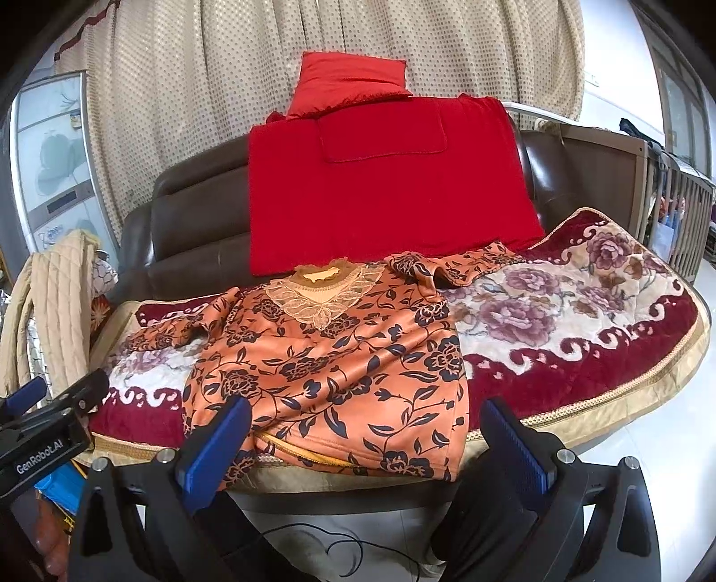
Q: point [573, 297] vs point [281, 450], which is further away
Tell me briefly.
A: Probably point [573, 297].
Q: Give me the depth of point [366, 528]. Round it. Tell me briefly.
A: Approximately 54 cm.
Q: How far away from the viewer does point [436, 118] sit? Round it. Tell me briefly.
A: Point [436, 118] sits about 70 cm away.
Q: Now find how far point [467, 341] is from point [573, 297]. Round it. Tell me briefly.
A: Roughly 31 cm in a straight line.
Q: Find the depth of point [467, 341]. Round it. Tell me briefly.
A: 41 cm, roughly.
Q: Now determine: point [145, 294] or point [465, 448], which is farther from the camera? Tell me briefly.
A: Point [145, 294] is further away.
